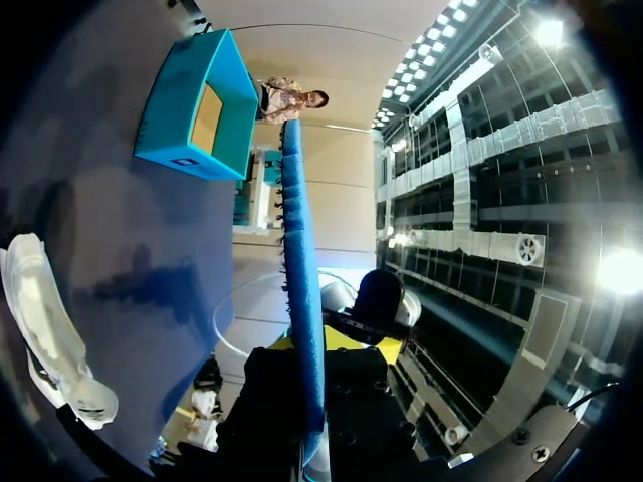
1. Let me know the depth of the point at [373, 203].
The camera is 239.9cm from the point at [373, 203].
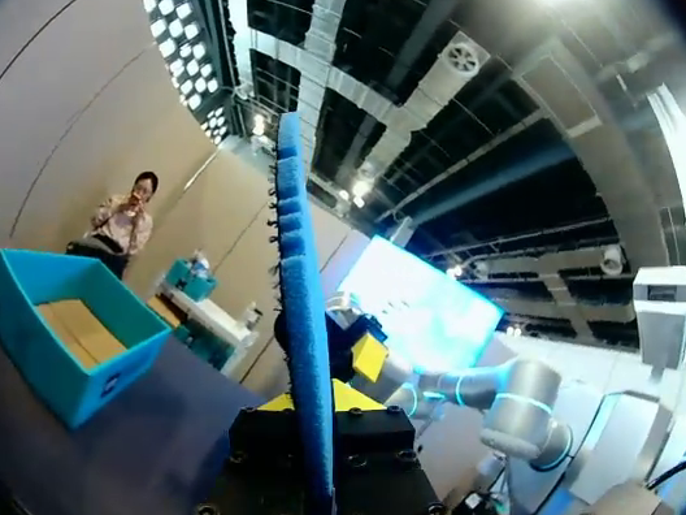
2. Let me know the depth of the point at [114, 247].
The camera is 136.3cm from the point at [114, 247].
